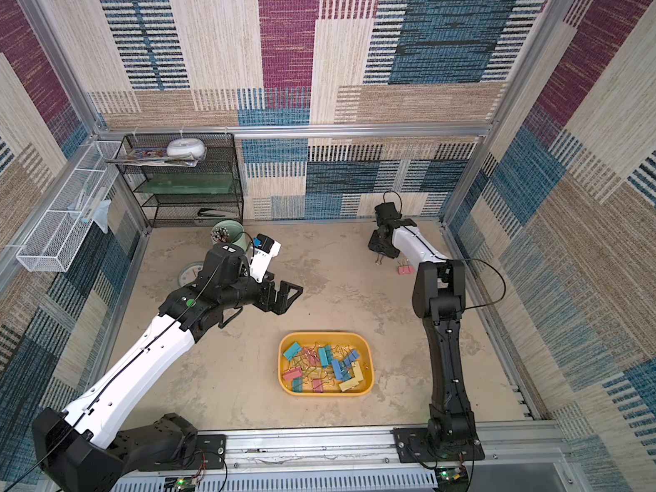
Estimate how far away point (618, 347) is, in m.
0.630
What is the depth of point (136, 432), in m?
0.544
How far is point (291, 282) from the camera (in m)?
1.054
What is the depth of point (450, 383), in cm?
66.7
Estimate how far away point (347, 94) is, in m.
0.896
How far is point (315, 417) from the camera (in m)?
0.803
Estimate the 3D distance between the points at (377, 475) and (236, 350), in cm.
46.0
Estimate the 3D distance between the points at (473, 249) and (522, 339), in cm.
33.5
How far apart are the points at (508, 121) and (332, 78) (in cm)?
53.3
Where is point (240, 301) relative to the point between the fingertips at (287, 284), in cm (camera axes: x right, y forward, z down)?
-9.2, -11.8, 1.9
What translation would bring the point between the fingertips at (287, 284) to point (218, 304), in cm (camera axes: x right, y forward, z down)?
-12.0, -18.1, 1.5
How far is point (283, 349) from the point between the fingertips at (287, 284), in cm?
24.4
